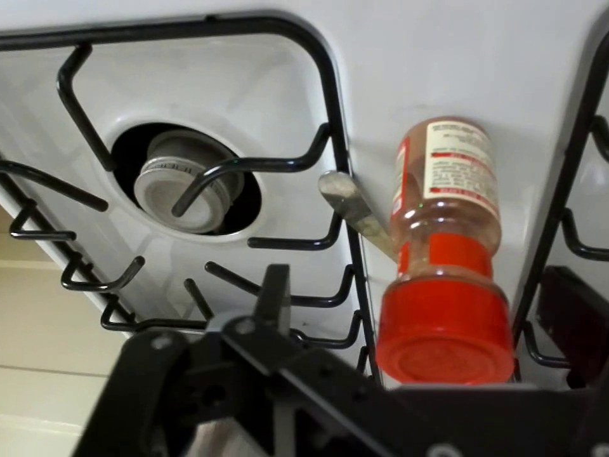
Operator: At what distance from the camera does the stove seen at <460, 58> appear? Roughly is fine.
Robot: about 0.18 m
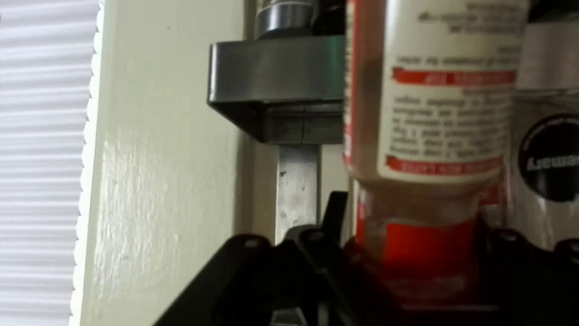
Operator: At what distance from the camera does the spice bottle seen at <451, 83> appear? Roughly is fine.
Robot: about 0.09 m
